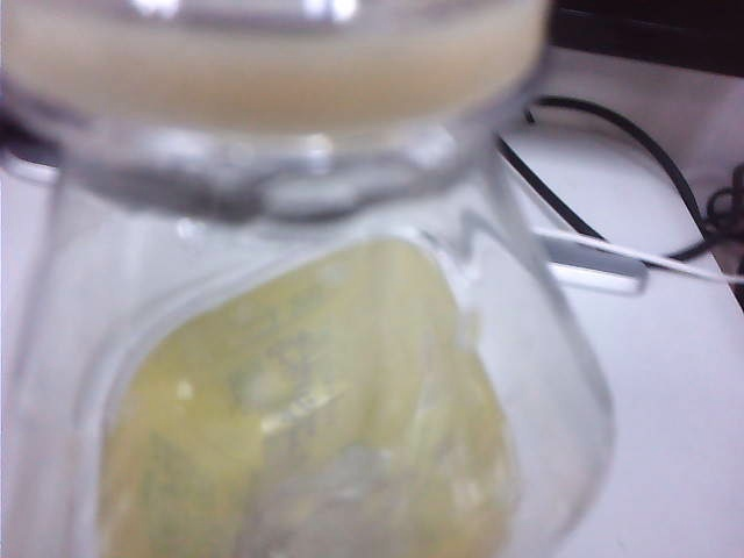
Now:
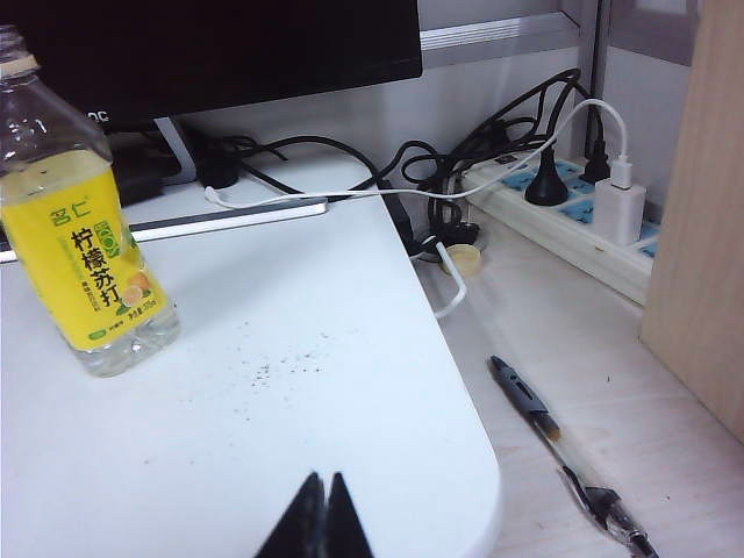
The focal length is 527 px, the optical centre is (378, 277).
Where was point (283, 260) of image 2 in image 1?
[585, 408]
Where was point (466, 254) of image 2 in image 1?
out of view
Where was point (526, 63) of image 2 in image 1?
out of view
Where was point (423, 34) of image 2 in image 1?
out of view
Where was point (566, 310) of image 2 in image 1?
out of view
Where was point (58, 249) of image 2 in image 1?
out of view
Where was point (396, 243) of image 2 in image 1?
out of view
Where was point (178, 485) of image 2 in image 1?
out of view
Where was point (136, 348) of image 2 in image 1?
out of view
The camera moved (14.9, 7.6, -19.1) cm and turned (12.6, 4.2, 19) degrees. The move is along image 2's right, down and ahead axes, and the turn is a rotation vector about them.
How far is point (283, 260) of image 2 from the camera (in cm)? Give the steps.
Same point in image 1: (585, 408)
Lens distortion: small
Corrected for the turn = (585, 408) rotated by (-12.6, -4.2, -19) degrees = (606, 458)
Disparity in x = 606 - 283 = 323 px
Pixels from centre = 606 - 378 = 228 px
Depth = (focal length · move right - pixels from centre · move ahead) / disparity = (527 · 14.9 - 228 · (-19.1)) / 323 = (7852.3 - (-4354.8)) / 323 = 12207.1 / 323 = 37.8 cm
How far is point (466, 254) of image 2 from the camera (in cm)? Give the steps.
Same point in image 1: out of view, so can't triangulate
Estimated depth ≈ 44.8 cm
